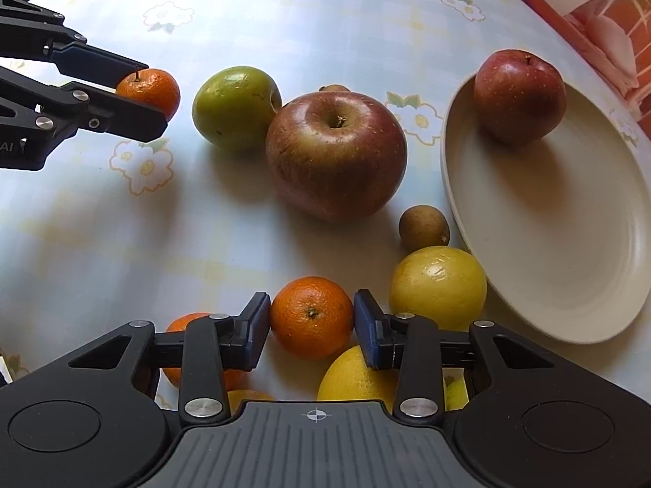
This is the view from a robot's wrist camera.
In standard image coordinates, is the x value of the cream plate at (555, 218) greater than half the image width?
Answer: yes
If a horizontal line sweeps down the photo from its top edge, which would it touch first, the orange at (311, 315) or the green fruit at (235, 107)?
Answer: the green fruit
